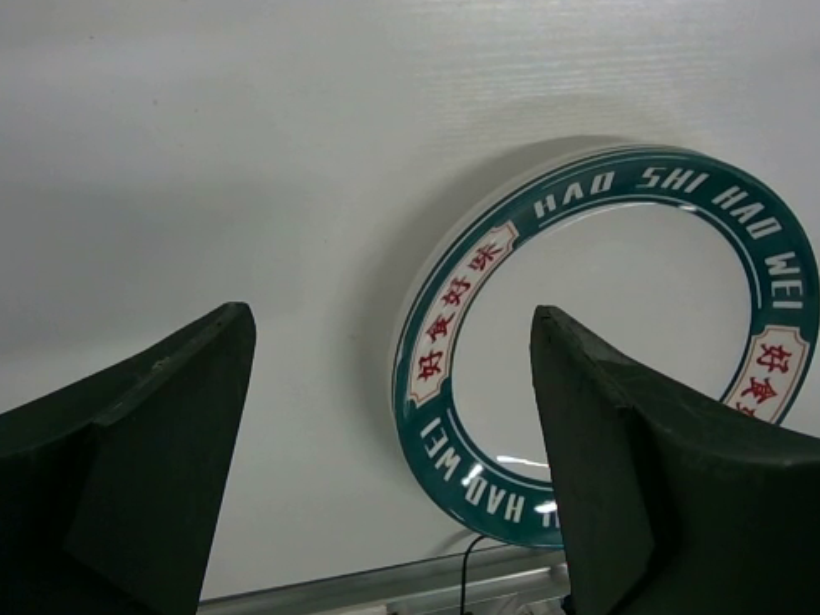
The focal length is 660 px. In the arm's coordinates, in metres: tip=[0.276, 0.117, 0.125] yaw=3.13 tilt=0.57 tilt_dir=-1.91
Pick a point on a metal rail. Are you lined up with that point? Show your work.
Metal rail: pixel (375, 587)
Where the gripper would land: (342, 188)
Offset right in the image: about 0.008 m
Offset up in the image: about -0.216 m
Image right, in the arm's axes = (cos(yaw), sin(yaw)) = (cos(3.13), sin(3.13)) = (-1.000, 0.012)
Image up, in the arm's axes = (-sin(yaw), cos(yaw)) = (-0.012, -1.000)
Move = offset right * image right + offset up * image up = 0.008 * (-1.000, 0.012) + (-0.216) * (-0.012, -1.000) = (-0.005, 0.216) m
Target = tip + move = (0.276, 0.117) + (-0.005, 0.216) = (0.271, 0.333) m
Length of the move = sqrt((-0.005)^2 + 0.216^2) = 0.216 m
Lined up (within 0.02 m)? 0.216 >= 0.02, so no
